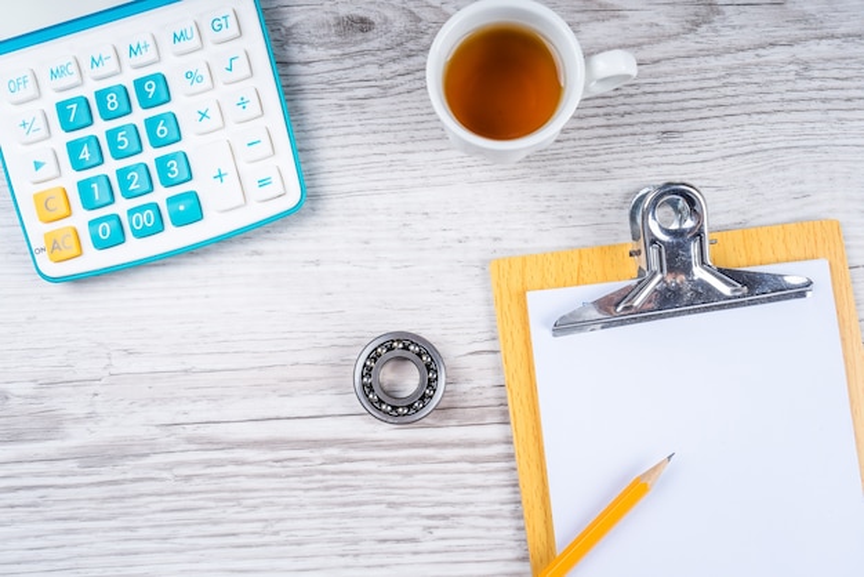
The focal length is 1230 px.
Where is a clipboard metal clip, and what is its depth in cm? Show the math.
Position in the image: (676, 268)
Endpoints: (555, 323), (809, 279)
Size in pixels = sqrt((809 - 555)**2 + (323 - 279)**2) = 258 px
Real size ~ 12.1 cm
Distance from the camera = focal length * real size / size in pixels = 1230 * 12.1 / 258 = 57.7 cm
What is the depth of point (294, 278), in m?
0.606
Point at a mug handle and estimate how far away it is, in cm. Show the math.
Position in the image: (607, 71)
Endpoints: (583, 90), (635, 58)
Size in pixels = sqrt((635 - 583)**2 + (90 - 58)**2) = 61 px
Real size ~ 2.7 cm
Distance from the camera = focal length * real size / size in pixels = 1230 * 2.7 / 61 = 54.4 cm
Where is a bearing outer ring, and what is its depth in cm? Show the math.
Position in the image: (414, 398)
Endpoints: (377, 417), (421, 337)
Size in pixels = sqrt((421 - 377)**2 + (417 - 337)**2) = 91 px
Real size ~ 4.4 cm
Distance from the camera = focal length * real size / size in pixels = 1230 * 4.4 / 91 = 59.5 cm
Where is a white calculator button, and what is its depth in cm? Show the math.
Position in the image: (218, 177)
Endpoints: (209, 144), (229, 209)
Size in pixels = sqrt((229 - 209)**2 + (209 - 144)**2) = 68 px
Real size ~ 3.2 cm
Distance from the camera = focal length * real size / size in pixels = 1230 * 3.2 / 68 = 57.9 cm
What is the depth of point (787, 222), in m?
0.601
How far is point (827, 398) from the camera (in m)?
0.590
